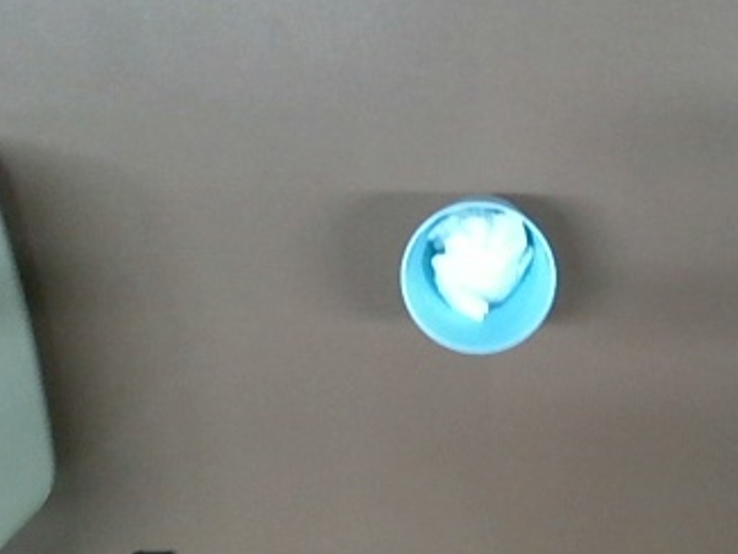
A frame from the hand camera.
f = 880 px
the tissue-stuffed cup grasp width: 8.3 cm
the tissue-stuffed cup distance from viewpoint: 48.8 cm
